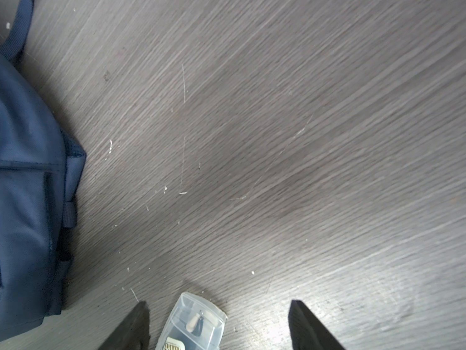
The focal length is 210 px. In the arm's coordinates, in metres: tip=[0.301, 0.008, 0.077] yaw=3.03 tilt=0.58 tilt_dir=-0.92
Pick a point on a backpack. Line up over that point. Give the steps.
Backpack: pixel (8, 163)
Spot straight below the gripper: (265, 259)
Offset right in the picture ≈ -0.202 m
Offset up in the picture ≈ 0.066 m
Picture right, in the arm's axes = (cos(yaw), sin(yaw)) = (cos(3.03), sin(3.03)) = (-0.994, 0.111)
Picture up, in the arm's axes = (-sin(yaw), cos(yaw)) = (-0.111, -0.994)
Move = offset right × picture right + offset up × picture up = -0.202 × (-0.994, 0.111) + 0.066 × (-0.111, -0.994) = (0.193, -0.088) m
Goal = tip + move = (0.301, 0.008) + (0.193, -0.088) = (0.494, -0.080) m
Length of the move = √(0.193² + (-0.088)²) = 0.212 m
Lined up before the move (within 0.02 m)? 0.212 ≥ 0.02, so no
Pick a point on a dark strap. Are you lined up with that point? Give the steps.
Dark strap: pixel (13, 46)
Spot straight below the gripper: (265, 259)
Offset right in the picture ≈ -0.293 m
Offset up in the picture ≈ 0.197 m
Picture right, in the arm's axes = (cos(yaw), sin(yaw)) = (cos(3.03), sin(3.03)) = (-0.994, 0.111)
Picture up, in the arm's axes = (-sin(yaw), cos(yaw)) = (-0.111, -0.994)
Move = offset right × picture right + offset up × picture up = -0.293 × (-0.994, 0.111) + 0.197 × (-0.111, -0.994) = (0.269, -0.228) m
Goal = tip + move = (0.301, 0.008) + (0.269, -0.228) = (0.570, -0.220) m
Length of the move = √(0.269² + (-0.228)²) = 0.353 m
Lined up (within 0.02 m)? 0.353 ≥ 0.02, so no
